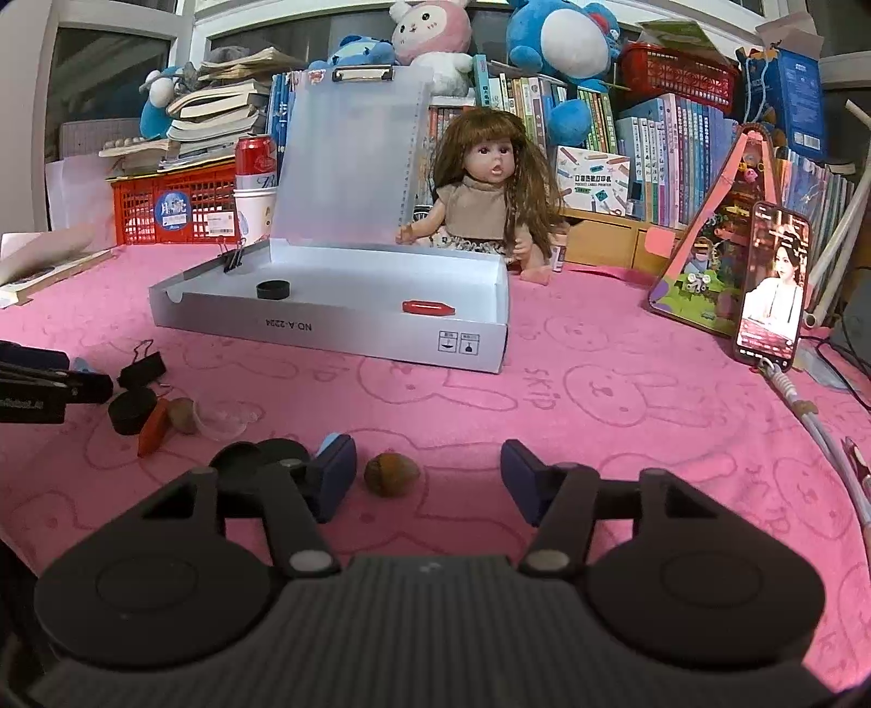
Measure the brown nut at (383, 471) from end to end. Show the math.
True size ≈ 2.1 cm
Opposite edges: (367, 463), (410, 486)
Size in the image = √((410 − 367)² + (486 − 463)²) = 49 px
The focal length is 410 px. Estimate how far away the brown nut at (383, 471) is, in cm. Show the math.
Distance = focal length × true size / size in the image = 410 × 2.1 / 49 = 17.6 cm
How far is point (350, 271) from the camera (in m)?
0.46
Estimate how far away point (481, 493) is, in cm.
17.3
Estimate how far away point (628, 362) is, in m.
0.30
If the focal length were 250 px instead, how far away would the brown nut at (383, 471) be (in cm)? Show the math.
Distance = focal length × true size / size in the image = 250 × 2.1 / 49 = 10.7 cm
